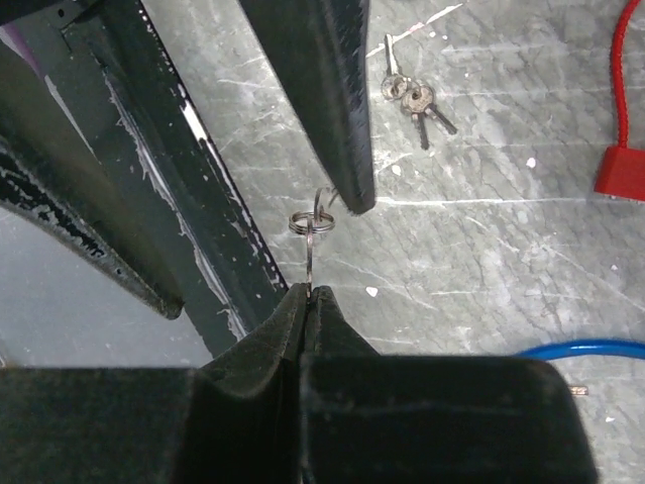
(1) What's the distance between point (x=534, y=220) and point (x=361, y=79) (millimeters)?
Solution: 273
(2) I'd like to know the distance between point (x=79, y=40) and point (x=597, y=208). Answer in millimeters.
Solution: 438
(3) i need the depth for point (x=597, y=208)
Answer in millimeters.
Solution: 301
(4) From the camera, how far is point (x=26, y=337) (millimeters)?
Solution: 546
